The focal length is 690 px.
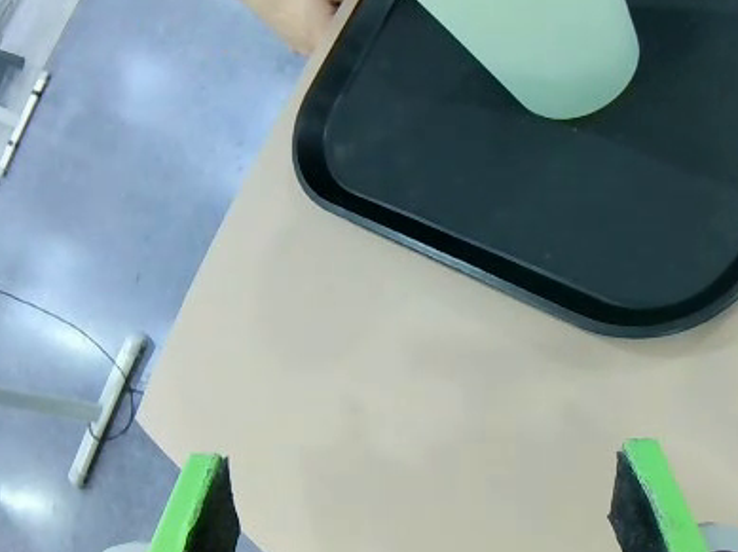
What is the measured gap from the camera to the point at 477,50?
10.49 inches

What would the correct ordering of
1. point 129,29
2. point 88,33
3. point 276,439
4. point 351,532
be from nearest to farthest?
1. point 351,532
2. point 276,439
3. point 129,29
4. point 88,33

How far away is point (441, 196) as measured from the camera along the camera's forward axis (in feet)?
1.084

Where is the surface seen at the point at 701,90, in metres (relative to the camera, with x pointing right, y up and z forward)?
(0.144, 0.082, 0.268)

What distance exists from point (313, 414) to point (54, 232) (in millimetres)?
2263

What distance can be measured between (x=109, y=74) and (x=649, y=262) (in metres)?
2.503

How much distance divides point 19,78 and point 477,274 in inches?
130.74

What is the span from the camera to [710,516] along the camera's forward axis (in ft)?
0.737

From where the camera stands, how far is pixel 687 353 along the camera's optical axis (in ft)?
0.812

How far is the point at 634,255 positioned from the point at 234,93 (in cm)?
177.5

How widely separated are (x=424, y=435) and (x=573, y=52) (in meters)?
0.177

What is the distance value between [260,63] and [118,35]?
94.0 centimetres

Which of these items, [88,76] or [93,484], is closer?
[93,484]

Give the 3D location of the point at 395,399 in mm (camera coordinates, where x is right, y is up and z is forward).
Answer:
(12, -57, 317)

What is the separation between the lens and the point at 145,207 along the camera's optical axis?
6.532ft

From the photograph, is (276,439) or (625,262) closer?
(625,262)

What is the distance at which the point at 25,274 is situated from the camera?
2.355 metres

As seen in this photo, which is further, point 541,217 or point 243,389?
point 243,389

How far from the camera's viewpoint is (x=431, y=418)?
0.304 metres

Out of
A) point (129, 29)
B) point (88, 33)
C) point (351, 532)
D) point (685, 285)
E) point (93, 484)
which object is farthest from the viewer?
point (88, 33)

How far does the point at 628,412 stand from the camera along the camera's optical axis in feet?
0.836

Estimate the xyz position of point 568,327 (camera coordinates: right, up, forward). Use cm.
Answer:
(8.3, -2.2, 28.0)

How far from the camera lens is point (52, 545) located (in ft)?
6.174
